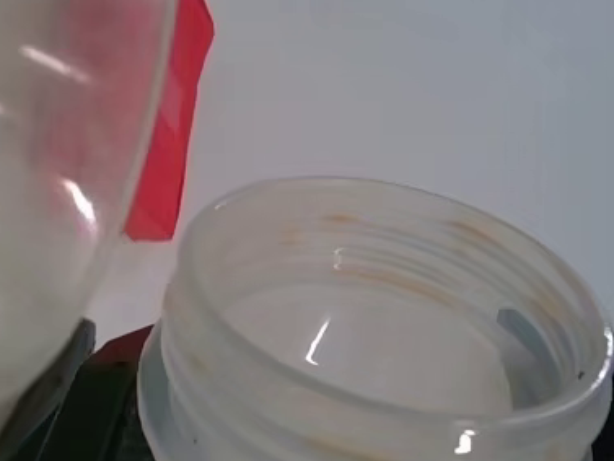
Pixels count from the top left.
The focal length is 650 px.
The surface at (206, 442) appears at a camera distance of 6.4 centimetres.
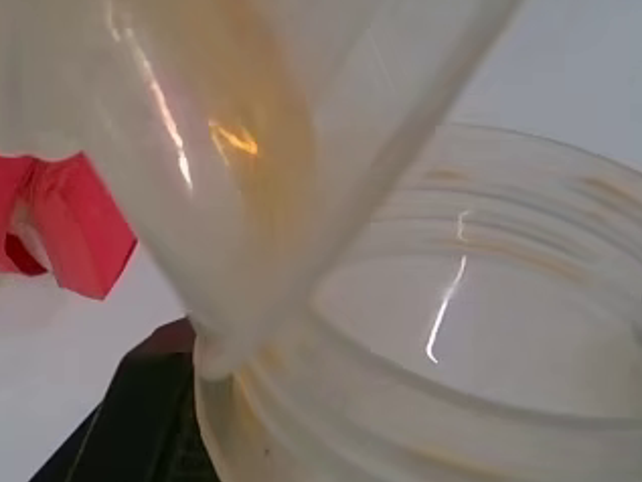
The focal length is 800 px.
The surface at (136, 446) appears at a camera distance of 6.7 centimetres.
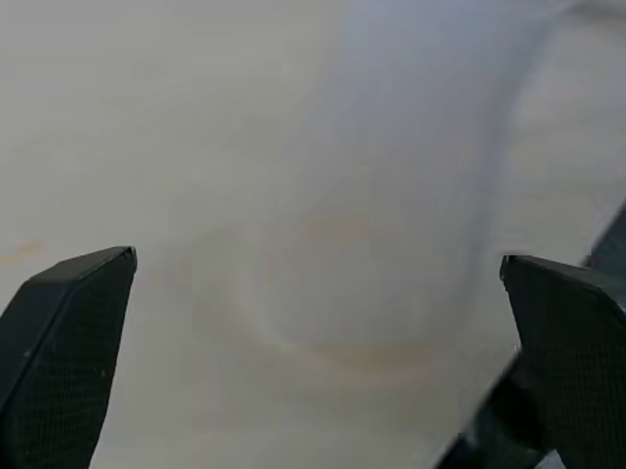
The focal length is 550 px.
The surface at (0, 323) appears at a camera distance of 6.5 centimetres.
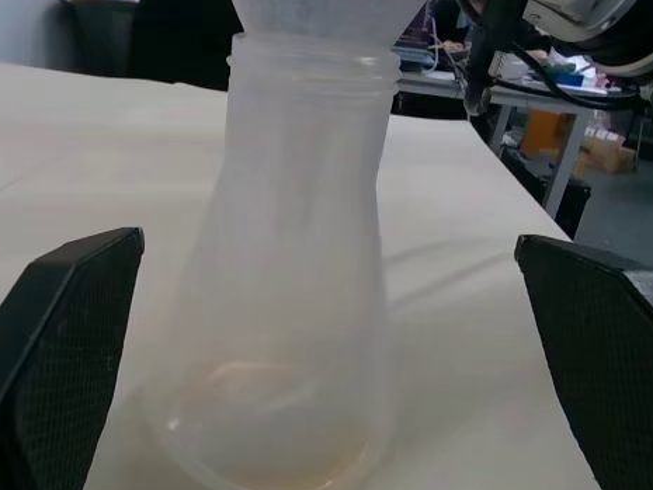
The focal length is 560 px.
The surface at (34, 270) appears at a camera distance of 7.5 centimetres.
